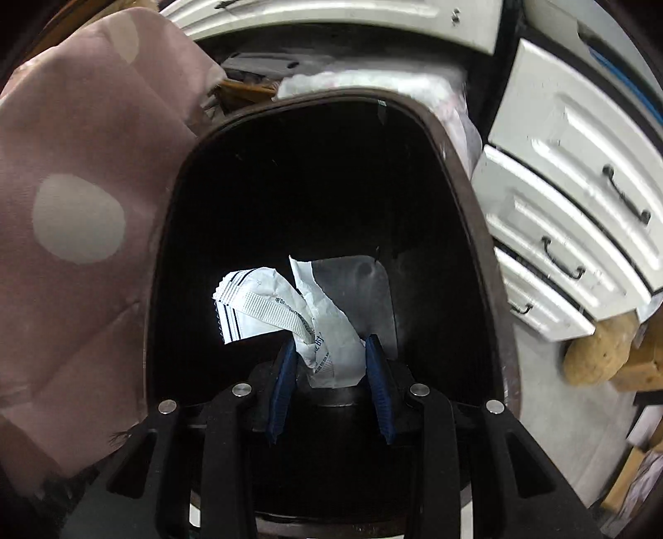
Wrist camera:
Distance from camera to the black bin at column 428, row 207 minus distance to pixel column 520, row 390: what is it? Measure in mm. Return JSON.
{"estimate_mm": 84}
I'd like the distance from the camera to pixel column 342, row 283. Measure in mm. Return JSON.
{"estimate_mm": 421}
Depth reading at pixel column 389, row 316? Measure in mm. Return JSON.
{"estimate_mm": 385}
